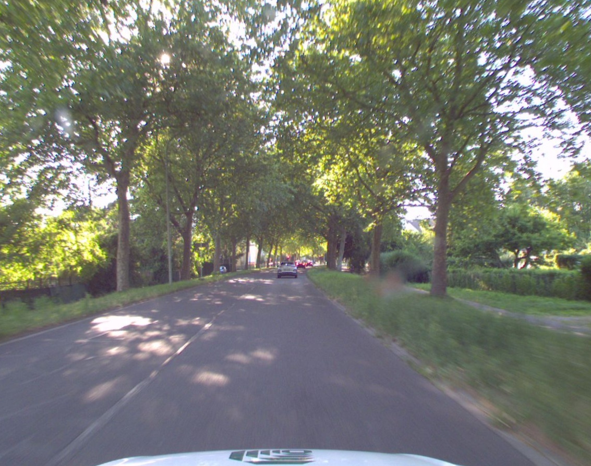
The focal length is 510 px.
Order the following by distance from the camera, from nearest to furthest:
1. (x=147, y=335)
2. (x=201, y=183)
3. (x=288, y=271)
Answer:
(x=147, y=335), (x=201, y=183), (x=288, y=271)

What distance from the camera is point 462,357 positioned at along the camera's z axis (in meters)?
6.45

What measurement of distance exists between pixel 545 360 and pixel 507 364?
1181mm

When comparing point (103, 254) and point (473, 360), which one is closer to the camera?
point (473, 360)

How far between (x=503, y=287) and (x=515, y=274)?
1754 millimetres

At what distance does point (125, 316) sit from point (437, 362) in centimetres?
958

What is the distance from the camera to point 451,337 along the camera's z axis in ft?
24.2

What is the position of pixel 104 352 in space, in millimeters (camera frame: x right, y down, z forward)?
(-3263, 2017, 8305)

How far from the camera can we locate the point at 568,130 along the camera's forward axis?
1901 centimetres

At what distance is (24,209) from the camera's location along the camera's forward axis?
25.5 meters

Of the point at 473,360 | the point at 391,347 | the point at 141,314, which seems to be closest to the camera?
the point at 473,360

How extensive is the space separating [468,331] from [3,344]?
326 inches

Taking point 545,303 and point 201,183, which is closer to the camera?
point 545,303

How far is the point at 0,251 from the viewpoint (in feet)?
81.0

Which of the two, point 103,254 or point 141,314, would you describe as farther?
point 103,254

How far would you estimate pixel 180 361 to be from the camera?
7.53 metres

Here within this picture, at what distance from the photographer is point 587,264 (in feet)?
90.5

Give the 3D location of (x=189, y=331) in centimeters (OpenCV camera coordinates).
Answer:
(-233, 212, 1073)

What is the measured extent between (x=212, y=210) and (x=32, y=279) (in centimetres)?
1746

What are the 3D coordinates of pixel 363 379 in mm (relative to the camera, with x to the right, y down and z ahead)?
(854, 1866, 6485)

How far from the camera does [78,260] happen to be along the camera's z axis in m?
32.6

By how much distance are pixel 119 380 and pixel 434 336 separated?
14.6ft

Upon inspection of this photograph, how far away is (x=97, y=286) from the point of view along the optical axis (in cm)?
3668
